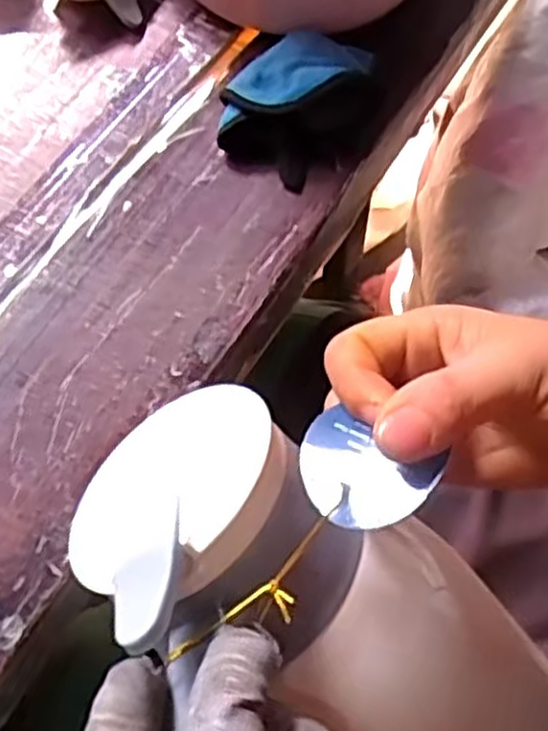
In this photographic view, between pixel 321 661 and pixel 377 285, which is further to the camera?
pixel 377 285

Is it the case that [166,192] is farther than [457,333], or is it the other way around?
[166,192]

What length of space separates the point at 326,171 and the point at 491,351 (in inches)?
9.72

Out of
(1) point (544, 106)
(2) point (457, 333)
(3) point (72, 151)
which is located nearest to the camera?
(2) point (457, 333)

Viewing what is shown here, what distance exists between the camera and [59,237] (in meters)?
0.461

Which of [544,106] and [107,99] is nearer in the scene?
[107,99]

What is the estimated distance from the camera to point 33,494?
406 mm

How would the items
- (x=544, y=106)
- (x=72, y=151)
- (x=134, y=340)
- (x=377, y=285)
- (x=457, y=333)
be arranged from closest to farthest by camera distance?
(x=457, y=333) → (x=134, y=340) → (x=72, y=151) → (x=544, y=106) → (x=377, y=285)

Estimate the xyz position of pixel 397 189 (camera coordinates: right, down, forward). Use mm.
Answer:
(185, -265, 1101)

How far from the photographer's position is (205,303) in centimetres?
44.4

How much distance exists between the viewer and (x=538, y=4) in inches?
20.98

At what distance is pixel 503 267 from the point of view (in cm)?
58.8

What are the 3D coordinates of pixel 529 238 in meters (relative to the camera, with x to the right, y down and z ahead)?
(0.212, -0.106, 0.608)

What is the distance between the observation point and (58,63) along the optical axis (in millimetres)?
510

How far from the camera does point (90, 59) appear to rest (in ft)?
1.658

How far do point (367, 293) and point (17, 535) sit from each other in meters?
0.866

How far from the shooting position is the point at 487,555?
0.471 metres

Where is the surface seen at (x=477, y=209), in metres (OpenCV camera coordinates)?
(0.158, -0.122, 0.569)

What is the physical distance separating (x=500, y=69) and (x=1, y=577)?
479 millimetres

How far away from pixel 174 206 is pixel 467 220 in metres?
0.234

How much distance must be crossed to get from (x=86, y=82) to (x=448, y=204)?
28.1 cm

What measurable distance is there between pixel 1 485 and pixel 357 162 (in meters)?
0.282

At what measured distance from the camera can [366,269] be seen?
118.9 cm
